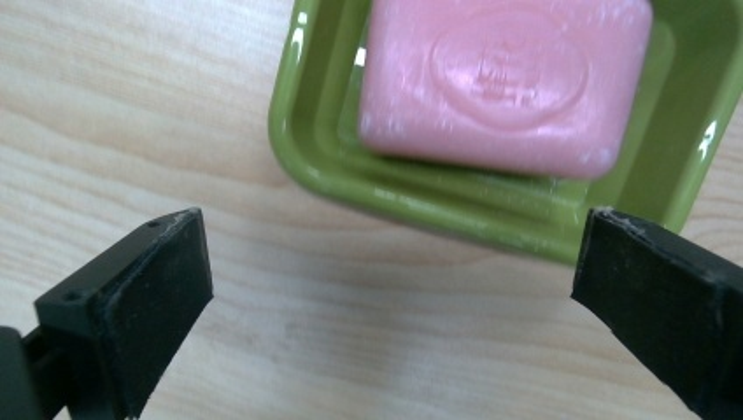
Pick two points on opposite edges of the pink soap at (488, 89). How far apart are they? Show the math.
Actual span ≈ 7.2 cm
Edges: (363, 89), (635, 89)
Span in pixels = 635 − 363 = 272 px
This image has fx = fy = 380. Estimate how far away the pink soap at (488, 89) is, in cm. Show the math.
Distance = focal length × actual span / span in pixels = 380 × 7.2 / 272 = 10.1 cm
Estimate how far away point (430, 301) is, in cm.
14.8
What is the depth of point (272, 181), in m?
0.145
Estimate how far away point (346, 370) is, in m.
0.155
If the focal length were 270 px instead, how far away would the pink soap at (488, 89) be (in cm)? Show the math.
Distance = focal length × actual span / span in pixels = 270 × 7.2 / 272 = 7.1 cm
